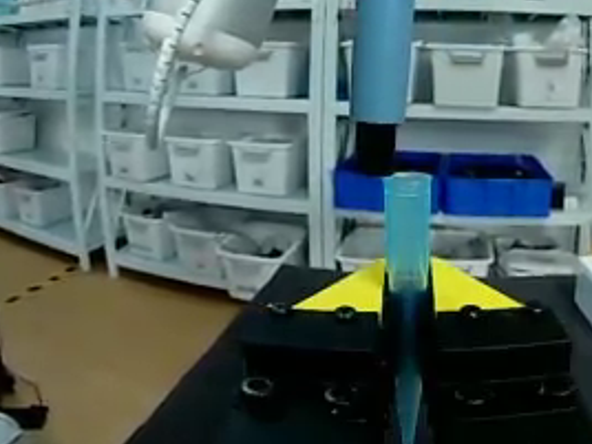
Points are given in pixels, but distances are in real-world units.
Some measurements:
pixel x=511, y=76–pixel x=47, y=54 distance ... 231.7 centimetres.
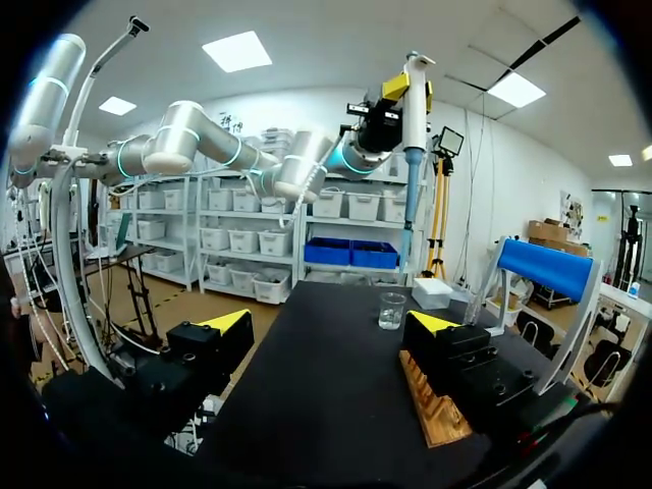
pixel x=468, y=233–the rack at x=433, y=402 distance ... 266.8 centimetres.
